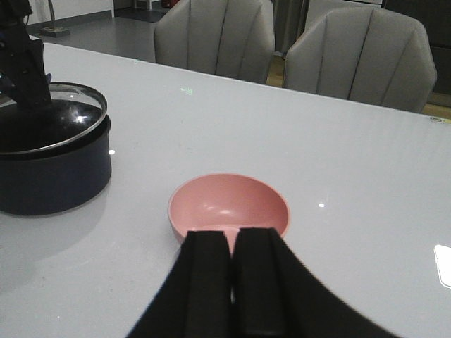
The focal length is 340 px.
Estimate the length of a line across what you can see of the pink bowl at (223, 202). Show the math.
Actual size ≈ 13.5 cm
Opposite edges: (168, 213), (289, 213)
Size in pixels = 289 - 168 = 121 px
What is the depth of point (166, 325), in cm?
7.2
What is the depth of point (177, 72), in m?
0.94
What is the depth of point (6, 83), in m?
0.40
